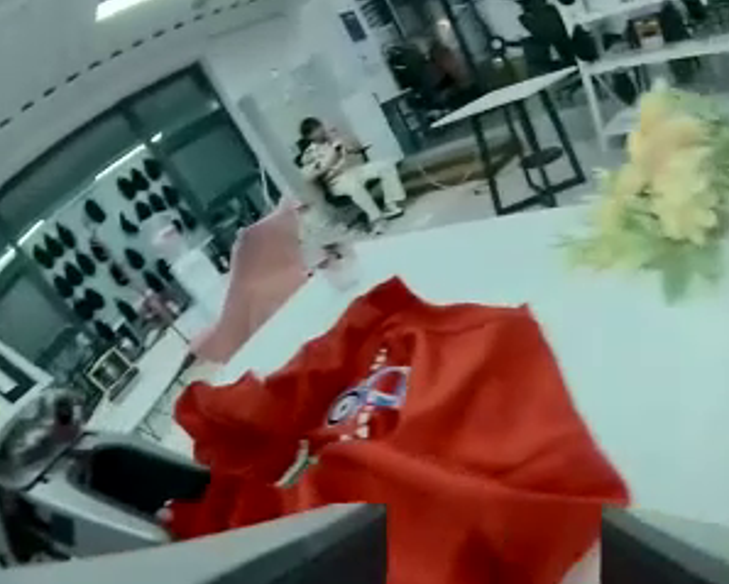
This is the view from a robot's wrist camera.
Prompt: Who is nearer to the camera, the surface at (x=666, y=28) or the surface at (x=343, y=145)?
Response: The surface at (x=666, y=28).

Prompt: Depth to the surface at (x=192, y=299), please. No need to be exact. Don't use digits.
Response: Four hundred eighteen centimetres.

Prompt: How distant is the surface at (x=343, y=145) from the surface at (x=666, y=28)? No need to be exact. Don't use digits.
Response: Two hundred ninety-seven centimetres.

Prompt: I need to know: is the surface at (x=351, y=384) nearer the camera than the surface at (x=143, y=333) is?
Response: Yes.

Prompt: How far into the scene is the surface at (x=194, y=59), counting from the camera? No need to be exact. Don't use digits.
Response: Three hundred eighty-two centimetres.

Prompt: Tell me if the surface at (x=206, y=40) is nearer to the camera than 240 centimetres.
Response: No.

